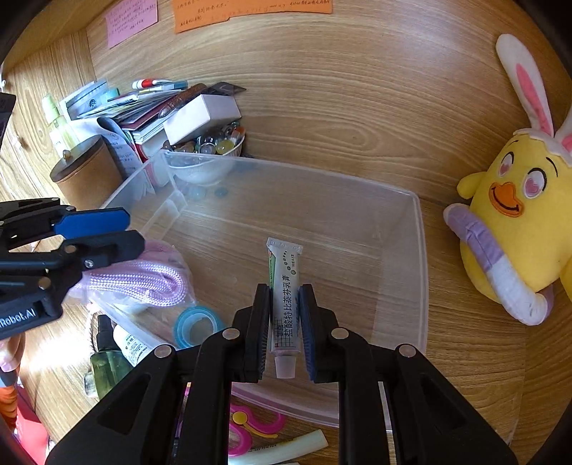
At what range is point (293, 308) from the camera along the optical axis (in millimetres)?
111

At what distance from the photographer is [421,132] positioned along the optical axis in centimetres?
19.7

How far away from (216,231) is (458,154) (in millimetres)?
302

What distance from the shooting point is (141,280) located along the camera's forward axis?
0.408 ft

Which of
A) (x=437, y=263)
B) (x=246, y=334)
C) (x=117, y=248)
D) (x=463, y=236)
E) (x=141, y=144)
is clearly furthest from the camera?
(x=141, y=144)

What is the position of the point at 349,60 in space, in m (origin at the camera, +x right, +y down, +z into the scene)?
(0.072, -0.187, 0.170)

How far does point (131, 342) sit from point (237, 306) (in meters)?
0.093

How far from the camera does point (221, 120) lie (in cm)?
23.1

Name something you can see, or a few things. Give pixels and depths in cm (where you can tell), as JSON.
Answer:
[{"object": "white ointment tube", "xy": [286, 283], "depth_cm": 12.1}, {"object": "yellow plush chick", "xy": [518, 214]}, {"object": "clear plastic bin", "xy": [423, 268]}, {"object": "blue tape roll", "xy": [196, 327], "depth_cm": 15.1}]

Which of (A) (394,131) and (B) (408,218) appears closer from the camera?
(B) (408,218)

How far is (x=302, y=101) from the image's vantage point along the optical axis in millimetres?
226

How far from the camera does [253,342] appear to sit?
0.076m

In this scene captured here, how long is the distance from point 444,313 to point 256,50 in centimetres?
34.5

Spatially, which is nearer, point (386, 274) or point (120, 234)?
point (120, 234)

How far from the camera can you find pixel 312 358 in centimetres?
7.1

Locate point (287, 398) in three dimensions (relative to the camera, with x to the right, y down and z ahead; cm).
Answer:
(0.4, 11.5, 12.9)

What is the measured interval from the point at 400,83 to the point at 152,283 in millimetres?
293

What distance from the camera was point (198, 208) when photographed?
0.823 feet
